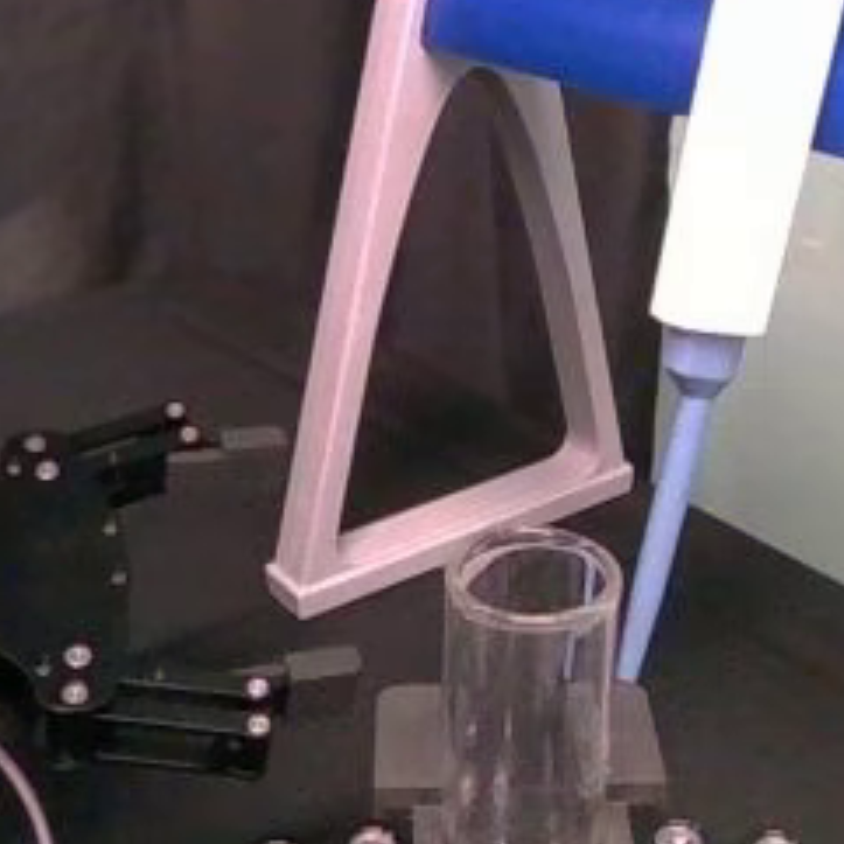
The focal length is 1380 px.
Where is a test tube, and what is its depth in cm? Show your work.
Pixel: (523, 572)
Edges: (451, 769), (605, 772)
Size in pixels = sqrt((605 - 451)^2 + (772 - 769)^2) = 154 px
Physical size ≈ 1.6 cm
Distance = focal length * physical size / size in pixels = 1380 * 1.6 / 154 = 14.3 cm
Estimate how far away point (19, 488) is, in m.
0.36
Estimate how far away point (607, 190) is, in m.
0.93
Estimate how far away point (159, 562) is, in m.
0.55
